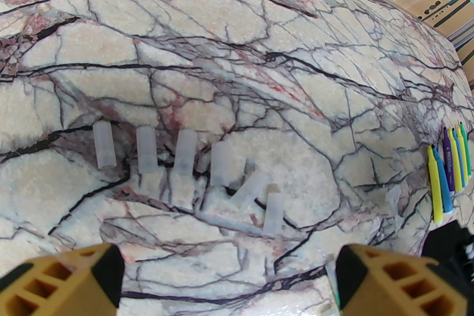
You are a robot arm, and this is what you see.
Suppose a half-photo thumbnail must include the blue pen near (x=444, y=188). Which half, left or right, should it show? right
Panning which way, left or right, would bring the yellow pen near (x=432, y=164) through the centre of the view before it exits? right
